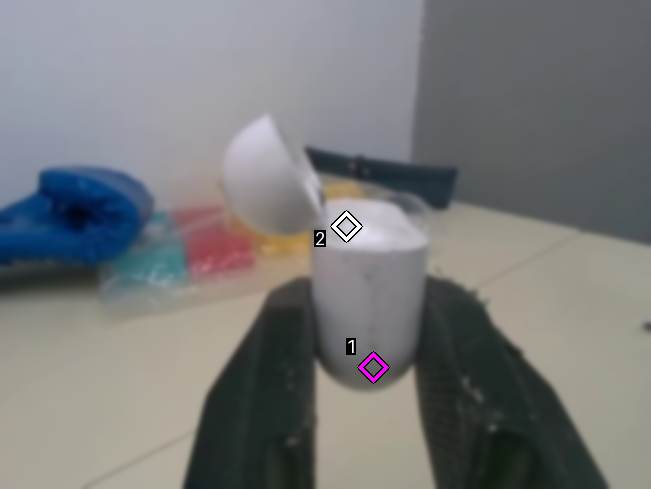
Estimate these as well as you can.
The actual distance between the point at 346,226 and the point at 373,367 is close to 25 millimetres.
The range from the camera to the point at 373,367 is 80 millimetres.
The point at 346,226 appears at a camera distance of 80 millimetres.
